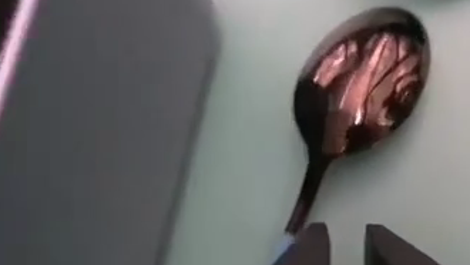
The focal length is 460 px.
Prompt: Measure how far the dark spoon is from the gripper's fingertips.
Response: 4.3 cm

